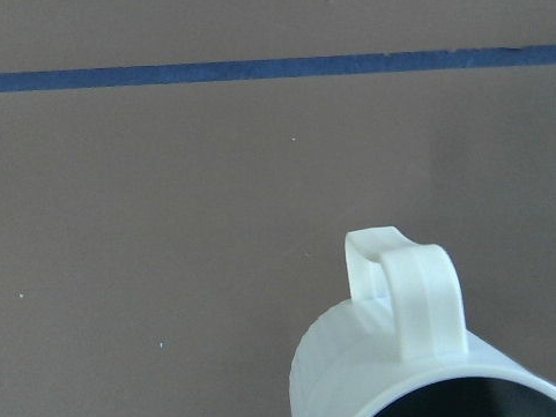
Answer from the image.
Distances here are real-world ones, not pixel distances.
Determine the distance from point 104,412 to point 207,199. A rough figure will do.
The distance is about 13 centimeters.
Please compute the straight-line distance between point 447,166 and point 361,75. A rough figure will do.
Approximately 7 centimeters.
What depth does the camera see point 207,199 at? A rough figure will do.
28 centimeters.
what is distance of point 361,75 to the camera
A rough figure will do.
Roughly 28 centimeters from the viewpoint.
